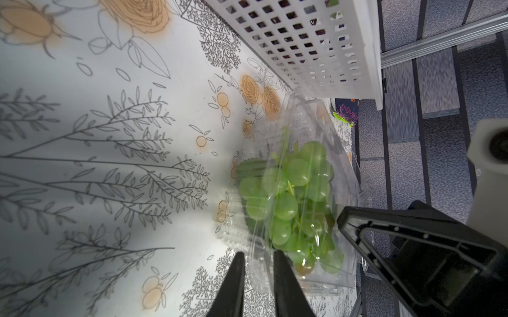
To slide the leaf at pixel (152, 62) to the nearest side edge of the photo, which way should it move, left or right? Left
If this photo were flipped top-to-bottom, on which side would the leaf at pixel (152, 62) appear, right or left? Left
